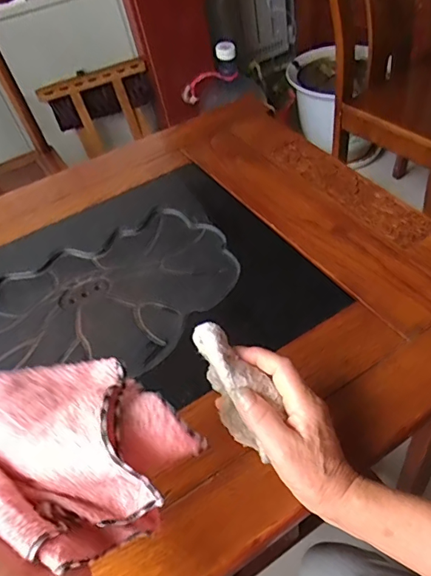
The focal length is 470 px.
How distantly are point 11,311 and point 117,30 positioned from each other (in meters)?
1.287

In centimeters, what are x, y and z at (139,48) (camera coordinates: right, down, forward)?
(-20.0, -69.5, 162.9)

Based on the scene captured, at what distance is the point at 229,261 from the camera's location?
59.2cm

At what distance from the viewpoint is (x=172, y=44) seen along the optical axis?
158.0 cm

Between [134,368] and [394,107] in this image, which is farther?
[394,107]

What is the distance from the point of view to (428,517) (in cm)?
28.8

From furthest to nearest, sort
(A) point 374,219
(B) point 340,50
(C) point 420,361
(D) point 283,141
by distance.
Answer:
(B) point 340,50
(D) point 283,141
(A) point 374,219
(C) point 420,361

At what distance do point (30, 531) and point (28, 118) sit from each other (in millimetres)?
1272

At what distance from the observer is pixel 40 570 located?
0.255 metres

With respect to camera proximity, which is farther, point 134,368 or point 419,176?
point 419,176

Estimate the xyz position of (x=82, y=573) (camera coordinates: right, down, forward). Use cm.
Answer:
(-7.7, 17.0, 26.8)

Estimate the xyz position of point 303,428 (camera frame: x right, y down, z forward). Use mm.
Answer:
(67, 105, 327)

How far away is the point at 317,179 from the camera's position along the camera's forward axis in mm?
673

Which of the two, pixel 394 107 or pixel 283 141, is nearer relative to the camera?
pixel 283 141

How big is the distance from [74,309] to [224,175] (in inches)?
11.44

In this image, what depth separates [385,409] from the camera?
0.405m

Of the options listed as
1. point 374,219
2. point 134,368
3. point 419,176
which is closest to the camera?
point 134,368

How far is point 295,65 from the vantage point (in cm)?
196.3

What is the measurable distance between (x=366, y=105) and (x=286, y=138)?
846 mm

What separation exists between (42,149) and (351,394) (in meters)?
1.214

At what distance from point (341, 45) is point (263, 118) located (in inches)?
25.94

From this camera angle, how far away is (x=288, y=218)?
622 mm

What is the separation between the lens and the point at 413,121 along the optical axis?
144.7 centimetres
